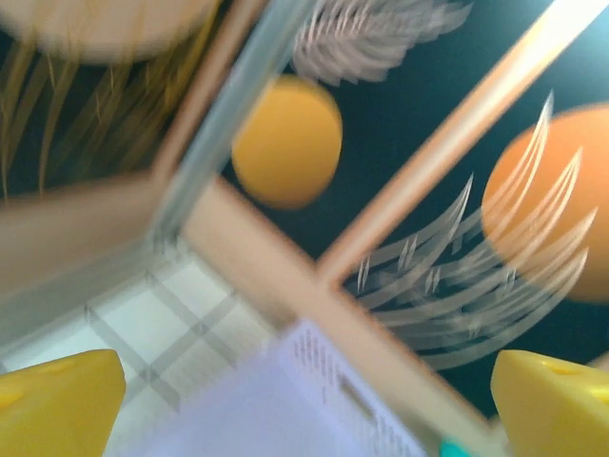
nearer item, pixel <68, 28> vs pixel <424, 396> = pixel <68, 28>
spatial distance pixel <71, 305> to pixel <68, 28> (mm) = 298
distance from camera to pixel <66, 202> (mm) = 406
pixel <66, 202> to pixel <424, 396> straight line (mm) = 556
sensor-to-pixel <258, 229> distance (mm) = 602
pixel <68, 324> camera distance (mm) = 416
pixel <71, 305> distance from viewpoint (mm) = 433
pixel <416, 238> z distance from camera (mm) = 515
